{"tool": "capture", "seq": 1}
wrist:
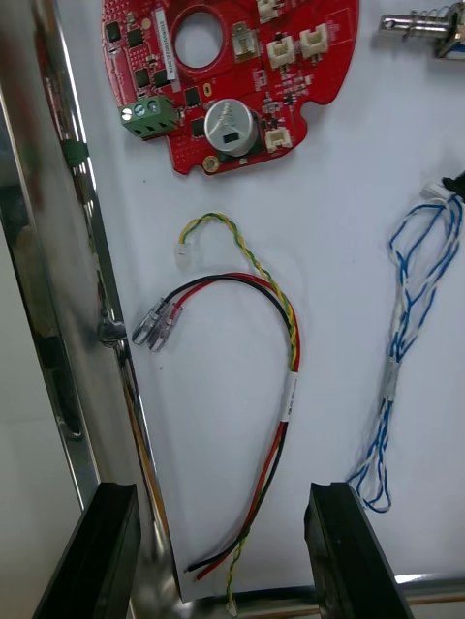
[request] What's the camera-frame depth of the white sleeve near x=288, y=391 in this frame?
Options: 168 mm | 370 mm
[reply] 168 mm
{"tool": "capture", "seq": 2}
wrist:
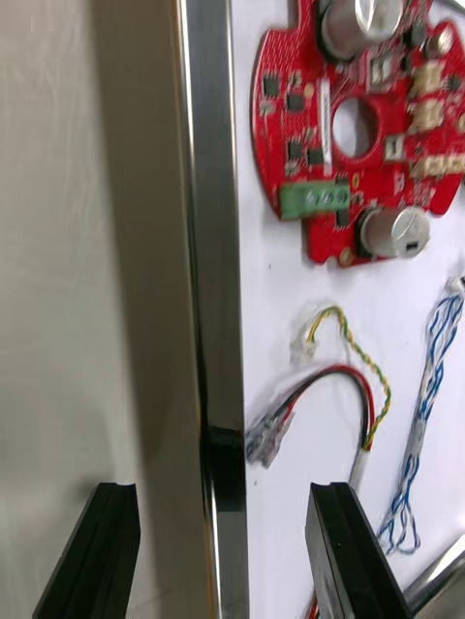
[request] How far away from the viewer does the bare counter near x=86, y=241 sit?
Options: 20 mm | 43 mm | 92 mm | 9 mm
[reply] 92 mm
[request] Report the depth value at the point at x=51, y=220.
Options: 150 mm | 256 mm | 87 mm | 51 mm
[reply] 87 mm
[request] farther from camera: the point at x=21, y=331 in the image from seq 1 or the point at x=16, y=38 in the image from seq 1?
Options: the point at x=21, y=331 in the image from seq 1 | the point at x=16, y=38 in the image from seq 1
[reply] the point at x=21, y=331 in the image from seq 1
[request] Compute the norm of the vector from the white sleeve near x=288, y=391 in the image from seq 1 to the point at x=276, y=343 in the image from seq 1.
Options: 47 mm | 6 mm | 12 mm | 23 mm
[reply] 23 mm
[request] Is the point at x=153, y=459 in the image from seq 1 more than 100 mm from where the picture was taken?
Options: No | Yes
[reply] Yes
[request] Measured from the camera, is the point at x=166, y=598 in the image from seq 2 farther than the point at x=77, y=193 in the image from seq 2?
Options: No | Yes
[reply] Yes
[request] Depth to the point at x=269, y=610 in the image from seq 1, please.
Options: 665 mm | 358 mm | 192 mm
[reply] 192 mm
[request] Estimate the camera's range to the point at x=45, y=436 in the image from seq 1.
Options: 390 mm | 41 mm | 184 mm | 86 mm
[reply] 184 mm
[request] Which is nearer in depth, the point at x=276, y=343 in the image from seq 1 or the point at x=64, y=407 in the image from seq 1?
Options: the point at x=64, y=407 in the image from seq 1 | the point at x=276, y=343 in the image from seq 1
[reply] the point at x=64, y=407 in the image from seq 1
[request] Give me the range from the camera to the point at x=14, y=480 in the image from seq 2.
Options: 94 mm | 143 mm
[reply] 94 mm
